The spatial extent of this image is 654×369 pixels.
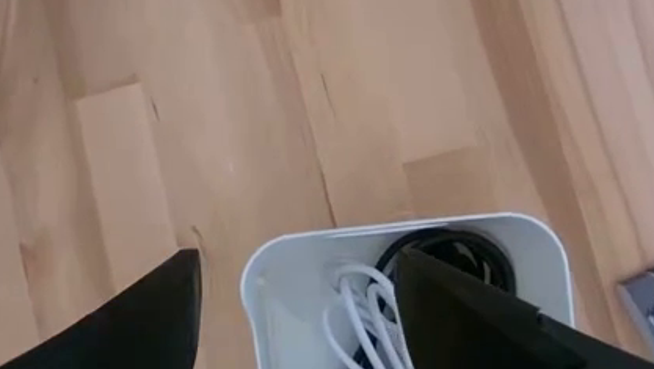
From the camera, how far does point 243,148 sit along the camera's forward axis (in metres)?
0.292

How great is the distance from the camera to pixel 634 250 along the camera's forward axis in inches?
12.37

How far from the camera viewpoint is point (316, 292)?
290 millimetres

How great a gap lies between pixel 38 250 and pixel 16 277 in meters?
0.020

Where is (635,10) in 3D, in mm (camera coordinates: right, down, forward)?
(180, -103, 324)

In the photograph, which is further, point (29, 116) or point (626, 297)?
point (626, 297)

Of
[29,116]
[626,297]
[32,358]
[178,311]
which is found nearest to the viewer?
[32,358]

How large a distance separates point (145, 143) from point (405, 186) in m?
0.153

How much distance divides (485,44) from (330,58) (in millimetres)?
92

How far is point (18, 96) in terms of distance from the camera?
0.279 metres

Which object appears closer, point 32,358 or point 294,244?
point 32,358

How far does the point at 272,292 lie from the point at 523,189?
0.156 metres

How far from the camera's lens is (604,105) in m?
0.318

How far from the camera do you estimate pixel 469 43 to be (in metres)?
0.311

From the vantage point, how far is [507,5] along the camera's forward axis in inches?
12.42

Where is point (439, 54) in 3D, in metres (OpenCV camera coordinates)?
(0.065, -0.076, 0.309)

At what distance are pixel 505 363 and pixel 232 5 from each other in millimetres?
275

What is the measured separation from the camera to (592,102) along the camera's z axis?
1.041 ft

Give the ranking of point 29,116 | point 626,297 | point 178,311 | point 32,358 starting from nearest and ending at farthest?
point 32,358 → point 178,311 → point 29,116 → point 626,297

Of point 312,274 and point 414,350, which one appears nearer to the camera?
point 414,350

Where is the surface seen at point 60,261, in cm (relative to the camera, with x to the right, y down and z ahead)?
(-15.4, 4.4, 27.5)

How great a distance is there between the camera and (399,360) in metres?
0.253

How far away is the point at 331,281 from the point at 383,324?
40 mm
